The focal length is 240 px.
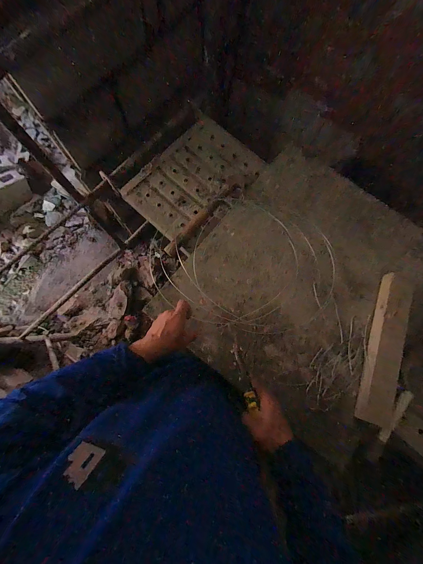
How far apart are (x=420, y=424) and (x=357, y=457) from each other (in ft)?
0.749

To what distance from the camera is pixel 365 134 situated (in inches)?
29.12

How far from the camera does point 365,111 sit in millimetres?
713

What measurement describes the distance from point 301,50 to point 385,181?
455mm

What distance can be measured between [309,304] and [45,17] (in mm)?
921

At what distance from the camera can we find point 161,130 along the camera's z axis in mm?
810

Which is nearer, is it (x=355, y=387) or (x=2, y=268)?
(x=355, y=387)

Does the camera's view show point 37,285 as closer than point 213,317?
No

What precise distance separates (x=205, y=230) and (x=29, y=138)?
169.1 cm

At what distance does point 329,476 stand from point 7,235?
195.8 cm

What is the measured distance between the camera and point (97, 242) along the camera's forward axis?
162.8cm

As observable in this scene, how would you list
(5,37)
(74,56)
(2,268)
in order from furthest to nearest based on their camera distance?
(2,268), (74,56), (5,37)

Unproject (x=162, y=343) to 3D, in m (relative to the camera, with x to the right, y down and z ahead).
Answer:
(-0.092, 0.116, 0.457)

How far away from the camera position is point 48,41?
0.571m

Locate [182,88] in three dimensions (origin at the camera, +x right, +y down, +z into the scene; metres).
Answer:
(-0.095, -0.624, 0.780)

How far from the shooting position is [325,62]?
26.62 inches

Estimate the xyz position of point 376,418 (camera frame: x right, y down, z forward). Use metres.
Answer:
(0.394, 0.325, 0.579)

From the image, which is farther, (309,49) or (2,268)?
(2,268)

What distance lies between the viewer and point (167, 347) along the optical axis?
0.465 metres

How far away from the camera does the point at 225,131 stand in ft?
2.685

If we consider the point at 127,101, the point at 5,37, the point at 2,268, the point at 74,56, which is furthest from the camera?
the point at 2,268

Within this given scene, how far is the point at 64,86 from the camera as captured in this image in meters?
0.659

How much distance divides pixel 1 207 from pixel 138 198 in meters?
1.348
